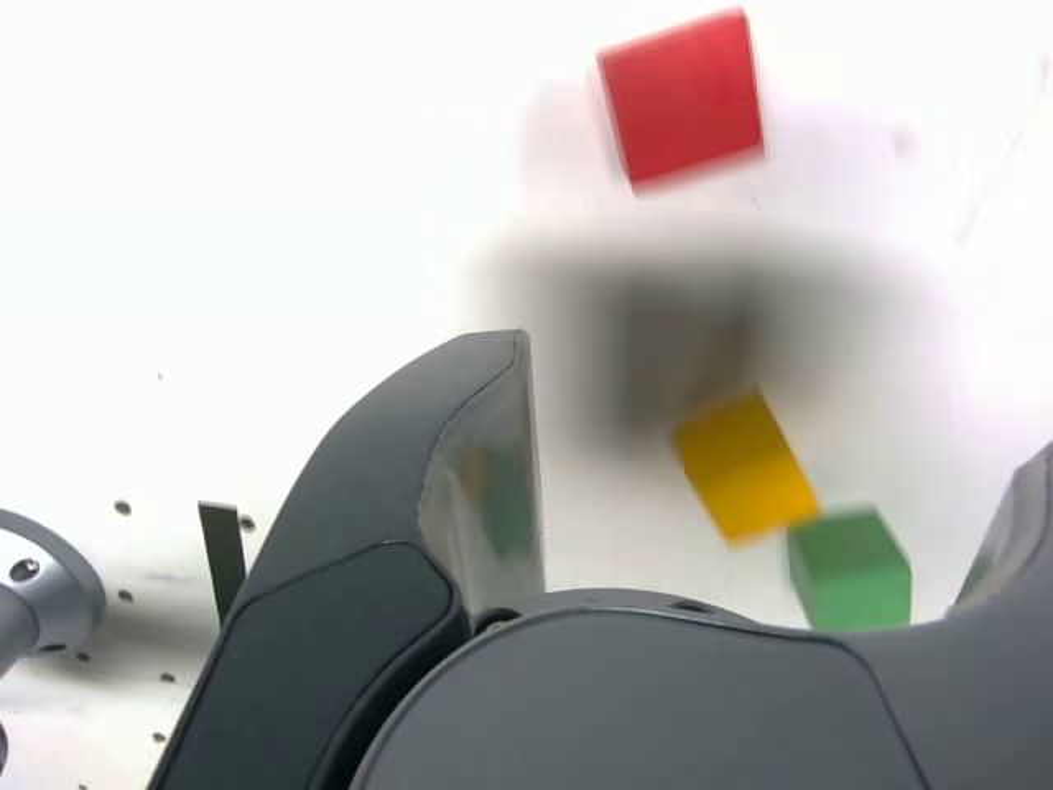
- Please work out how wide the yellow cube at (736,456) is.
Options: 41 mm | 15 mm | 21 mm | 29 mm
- 41 mm
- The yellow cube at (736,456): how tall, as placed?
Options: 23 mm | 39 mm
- 39 mm
